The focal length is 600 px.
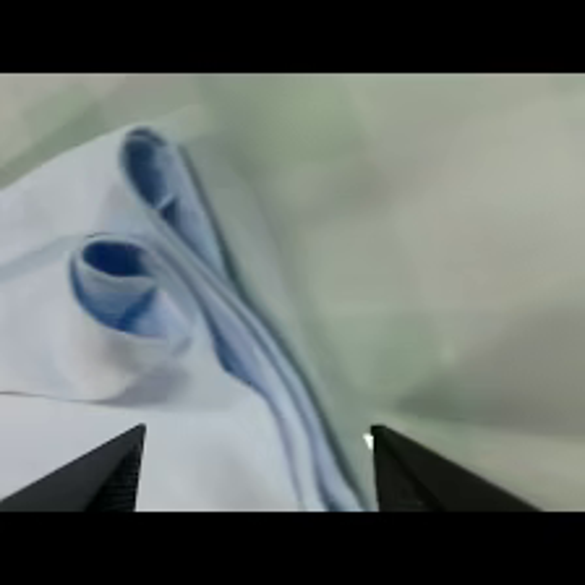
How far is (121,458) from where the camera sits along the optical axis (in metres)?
0.166

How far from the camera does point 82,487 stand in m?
0.143

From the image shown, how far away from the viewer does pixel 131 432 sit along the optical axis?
185 mm

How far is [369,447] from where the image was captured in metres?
0.201

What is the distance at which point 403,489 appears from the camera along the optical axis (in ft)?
0.551

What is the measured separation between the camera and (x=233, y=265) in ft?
0.644

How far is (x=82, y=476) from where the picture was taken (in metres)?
0.149

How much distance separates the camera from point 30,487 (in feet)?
0.469

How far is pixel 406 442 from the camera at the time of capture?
0.176 meters
